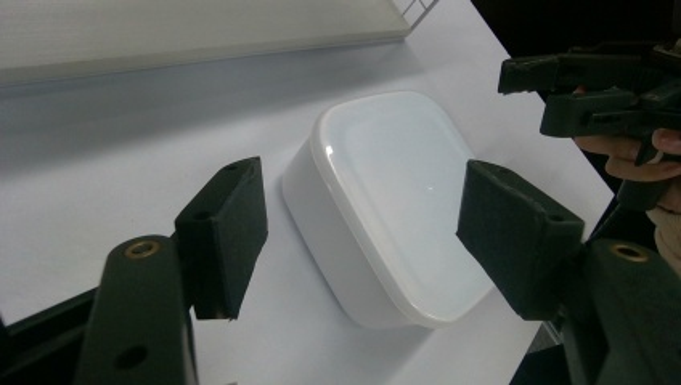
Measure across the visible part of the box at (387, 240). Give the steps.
Physical span ≈ 12.1 cm
Edges: (366, 97), (400, 326)
Span in the image = √((400 - 366)² + (326 - 97)²) = 232 px
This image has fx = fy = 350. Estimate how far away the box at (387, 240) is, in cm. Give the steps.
Distance = focal length · physical span / span in the image = 350 · 12.1 / 232 = 18.3 cm
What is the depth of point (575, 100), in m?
0.182
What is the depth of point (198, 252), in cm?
7.4
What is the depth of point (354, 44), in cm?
31.4
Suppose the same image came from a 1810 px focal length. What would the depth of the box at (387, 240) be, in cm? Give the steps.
Distance = focal length · physical span / span in the image = 1810 · 12.1 / 232 = 94.4 cm
